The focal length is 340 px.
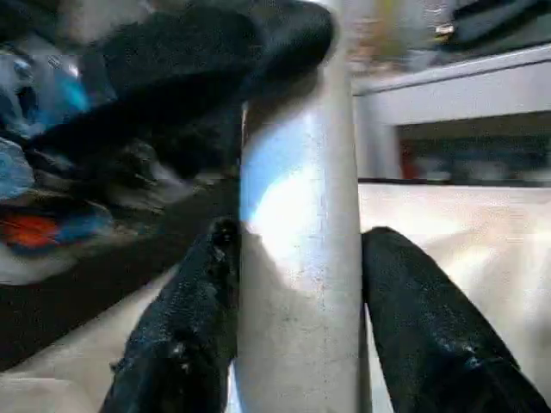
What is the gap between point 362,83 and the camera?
0.63m

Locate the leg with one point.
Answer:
(302, 258)
